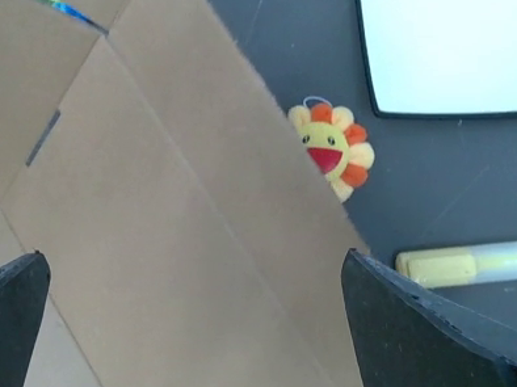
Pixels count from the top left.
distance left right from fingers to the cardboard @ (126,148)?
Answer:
Left: 3.6 centimeters
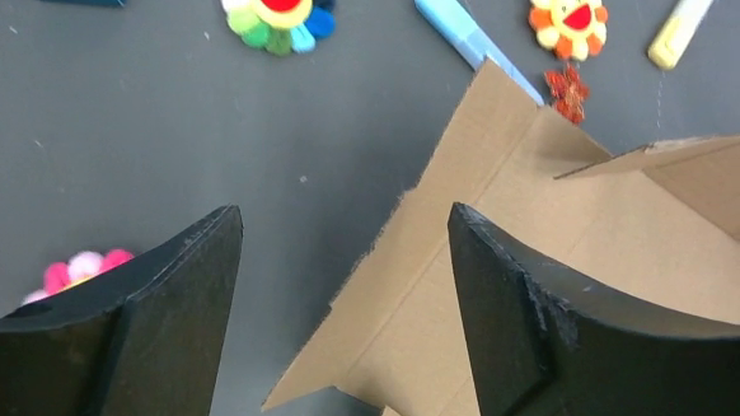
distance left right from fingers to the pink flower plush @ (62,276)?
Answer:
Left: 13.4 centimeters
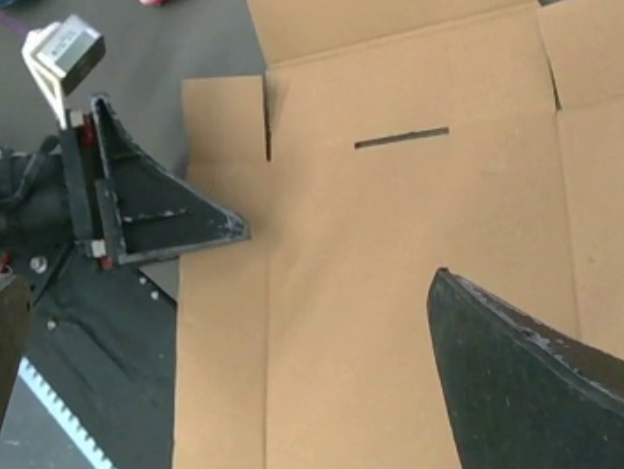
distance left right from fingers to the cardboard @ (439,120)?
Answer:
Right: 12.1 centimeters
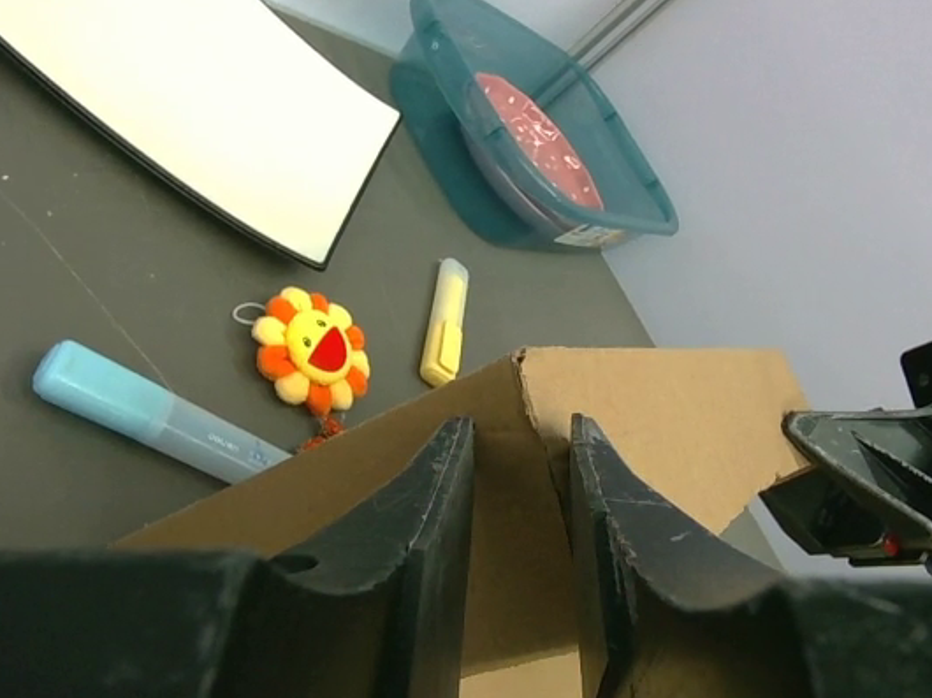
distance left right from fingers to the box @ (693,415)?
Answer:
Right: 5.6 centimeters
